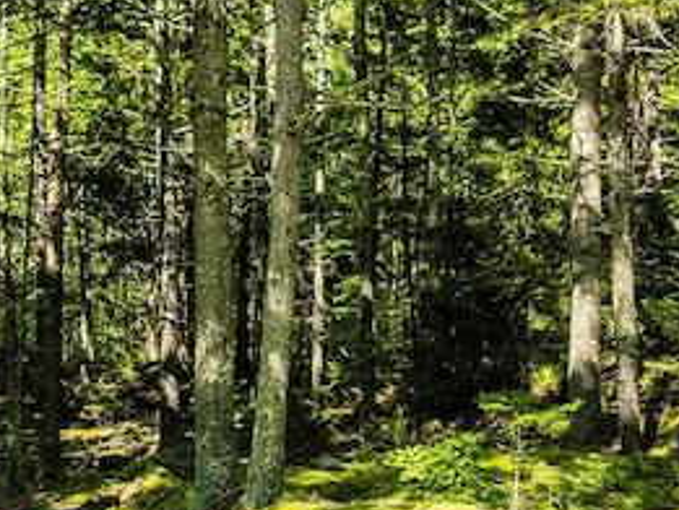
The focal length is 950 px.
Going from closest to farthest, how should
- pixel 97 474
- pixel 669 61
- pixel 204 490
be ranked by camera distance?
pixel 204 490
pixel 669 61
pixel 97 474

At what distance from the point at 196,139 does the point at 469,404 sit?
10397mm

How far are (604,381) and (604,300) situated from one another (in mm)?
3091

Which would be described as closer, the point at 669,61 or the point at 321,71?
the point at 669,61

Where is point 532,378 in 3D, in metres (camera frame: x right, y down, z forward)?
(3.51, 2.33, 18.68)

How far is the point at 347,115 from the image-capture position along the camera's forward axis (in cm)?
2082

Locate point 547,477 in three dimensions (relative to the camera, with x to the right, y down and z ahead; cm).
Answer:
(185, 204, 912)

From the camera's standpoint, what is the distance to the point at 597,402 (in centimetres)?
1402

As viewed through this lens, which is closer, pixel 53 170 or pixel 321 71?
pixel 53 170

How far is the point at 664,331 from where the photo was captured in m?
17.9

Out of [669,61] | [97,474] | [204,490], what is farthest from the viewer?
[97,474]

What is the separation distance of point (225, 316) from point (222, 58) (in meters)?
2.78

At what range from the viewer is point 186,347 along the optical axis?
23.9 meters

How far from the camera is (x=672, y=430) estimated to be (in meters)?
13.3

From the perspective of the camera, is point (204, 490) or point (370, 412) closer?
point (204, 490)

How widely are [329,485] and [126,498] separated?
4076 mm

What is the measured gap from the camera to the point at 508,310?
19389 millimetres

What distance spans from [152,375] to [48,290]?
10.3 m

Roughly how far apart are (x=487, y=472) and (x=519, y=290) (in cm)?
898

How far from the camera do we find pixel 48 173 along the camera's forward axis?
16.9 metres

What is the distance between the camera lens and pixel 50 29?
16.4 m

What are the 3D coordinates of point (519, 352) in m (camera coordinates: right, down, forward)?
(3.40, 1.92, 19.44)

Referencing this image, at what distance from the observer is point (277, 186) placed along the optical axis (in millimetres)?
8952
